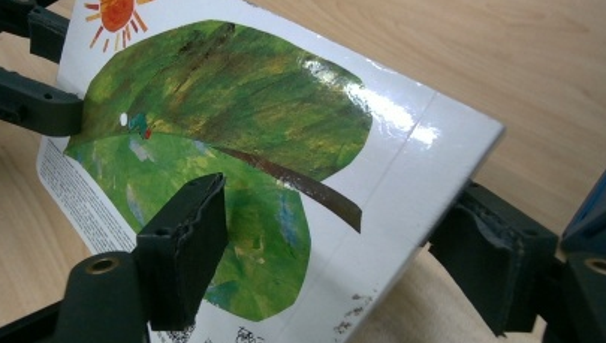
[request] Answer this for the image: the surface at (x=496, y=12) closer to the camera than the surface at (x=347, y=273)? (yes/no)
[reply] no
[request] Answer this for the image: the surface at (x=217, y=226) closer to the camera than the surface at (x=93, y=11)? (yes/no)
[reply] yes
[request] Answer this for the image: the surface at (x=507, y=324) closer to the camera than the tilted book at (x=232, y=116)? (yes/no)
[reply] yes
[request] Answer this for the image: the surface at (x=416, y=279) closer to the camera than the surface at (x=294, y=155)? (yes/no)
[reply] no
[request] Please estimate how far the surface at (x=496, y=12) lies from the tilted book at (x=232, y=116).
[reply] 21.5 centimeters
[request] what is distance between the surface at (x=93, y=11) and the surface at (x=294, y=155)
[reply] 11.5 centimeters
